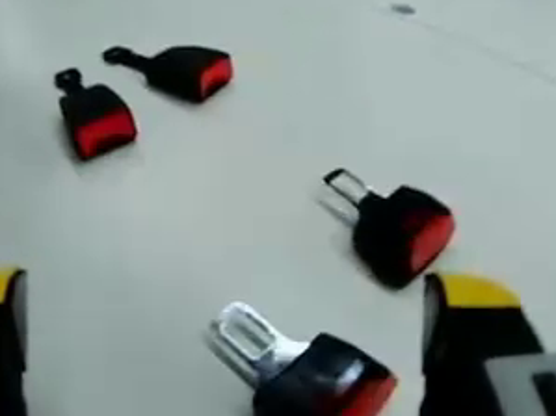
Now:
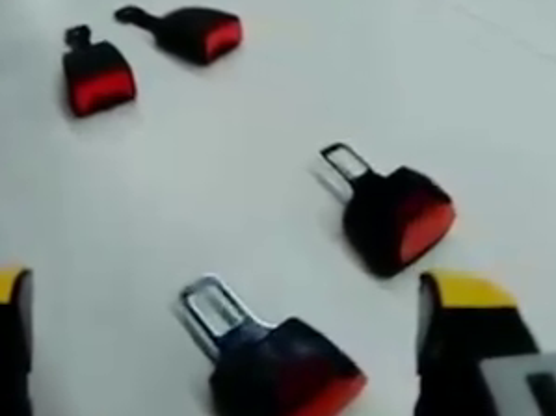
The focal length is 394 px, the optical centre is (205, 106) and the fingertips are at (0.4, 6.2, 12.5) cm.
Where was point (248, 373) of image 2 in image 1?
[287, 389]
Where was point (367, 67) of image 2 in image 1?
[354, 94]
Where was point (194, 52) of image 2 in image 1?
[189, 91]
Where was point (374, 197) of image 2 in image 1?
[379, 217]
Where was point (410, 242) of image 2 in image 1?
[417, 254]
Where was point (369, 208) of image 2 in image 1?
[375, 227]
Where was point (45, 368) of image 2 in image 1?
[82, 398]
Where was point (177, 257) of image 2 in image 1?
[197, 289]
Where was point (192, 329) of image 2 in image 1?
[226, 356]
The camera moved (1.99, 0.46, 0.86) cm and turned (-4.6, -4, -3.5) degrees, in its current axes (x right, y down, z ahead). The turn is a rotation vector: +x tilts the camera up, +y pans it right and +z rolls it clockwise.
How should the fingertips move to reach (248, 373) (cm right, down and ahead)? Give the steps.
Same point in image 1: (287, 389)
Lens distortion: too large to triangulate
Estimated depth ~ 11.6 cm
Right of the camera ~ 1.5 cm
Down from the camera ~ 9.5 cm
Offset = (right, down, depth) - fingertips = (1.5, 9.5, 11.6) - (0.4, 6.2, 12.5) = (1.1, 3.3, -0.9) cm
Would closing now pinch that exact spot? no
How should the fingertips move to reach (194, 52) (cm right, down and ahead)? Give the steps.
Same point in image 1: (189, 91)
Lens distortion: small
Corrected for the turn = (189, 91) rotated by (4.6, 4, 3.5) degrees = (218, 59)
Disparity in x = 218 - 194 = 24 px
Pixels from centre = 218 - 205 = 13 px
Depth = (focal length * move right - pixels from centre * move ahead) / disparity = (394 * 1.99 - 13 * 0.86) / 24 = (784.06 - 11.18) / 24 = 772.88 / 24 = 32.2 cm
Right of the camera = (x - centre x) * depth / focal length = (194 - 205) * 32.2 / 394 = -0.9 cm
Down from the camera = (y - centre y) * depth / focal length = (52 - 106) * 32.2 / 394 = -4.4 cm
Offset = (right, down, depth) - fingertips = (-0.9, -4.4, 32.2) - (0.4, 6.2, 12.5) = (-1.3, -10.6, 19.7) cm
Would closing now pinch that exact spot? no
